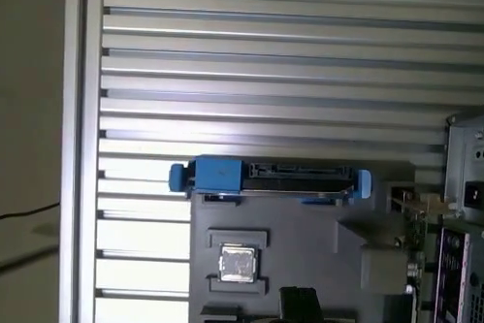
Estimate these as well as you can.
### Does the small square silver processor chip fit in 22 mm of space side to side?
nope

